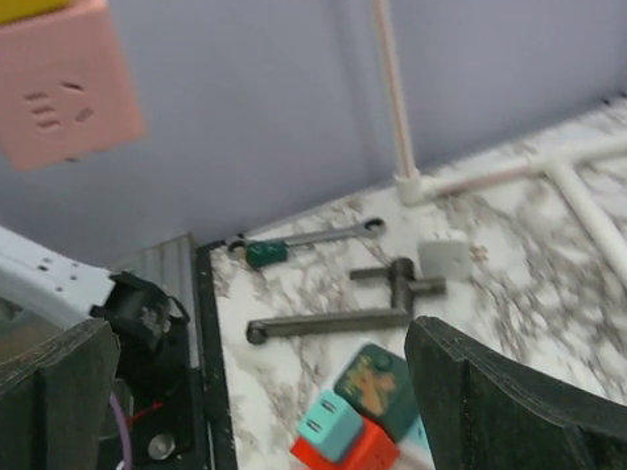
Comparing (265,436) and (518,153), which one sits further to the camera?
(518,153)

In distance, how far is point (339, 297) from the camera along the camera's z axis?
637 mm

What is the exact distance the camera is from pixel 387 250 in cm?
68.2

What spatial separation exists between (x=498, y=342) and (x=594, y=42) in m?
0.533

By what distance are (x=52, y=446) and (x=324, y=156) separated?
72.4 centimetres

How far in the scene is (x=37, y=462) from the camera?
9.5cm

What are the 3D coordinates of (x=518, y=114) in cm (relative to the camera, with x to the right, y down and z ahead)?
(32.1, -19.0, 84.4)

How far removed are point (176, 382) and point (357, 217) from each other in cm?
34.0

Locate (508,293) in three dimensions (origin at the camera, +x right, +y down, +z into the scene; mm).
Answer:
(214, 65, 578)

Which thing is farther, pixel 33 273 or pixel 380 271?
pixel 380 271

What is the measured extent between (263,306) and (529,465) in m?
0.591

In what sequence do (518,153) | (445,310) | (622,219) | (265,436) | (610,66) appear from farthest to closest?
(610,66) > (518,153) > (622,219) > (445,310) > (265,436)

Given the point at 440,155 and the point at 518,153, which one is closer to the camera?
the point at 518,153

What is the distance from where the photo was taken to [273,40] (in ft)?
2.256

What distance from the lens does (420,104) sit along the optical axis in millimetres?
793

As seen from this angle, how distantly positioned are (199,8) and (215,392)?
464 millimetres

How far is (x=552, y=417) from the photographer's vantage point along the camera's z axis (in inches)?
2.98

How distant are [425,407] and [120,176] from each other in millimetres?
695

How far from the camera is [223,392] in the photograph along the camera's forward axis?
0.569 metres

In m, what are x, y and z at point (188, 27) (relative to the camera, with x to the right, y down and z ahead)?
(-0.158, -0.261, 0.652)

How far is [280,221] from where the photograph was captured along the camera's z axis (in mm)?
815

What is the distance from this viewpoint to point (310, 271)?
0.687m

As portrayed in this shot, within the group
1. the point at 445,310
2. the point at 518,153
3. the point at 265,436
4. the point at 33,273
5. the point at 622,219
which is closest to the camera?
the point at 33,273
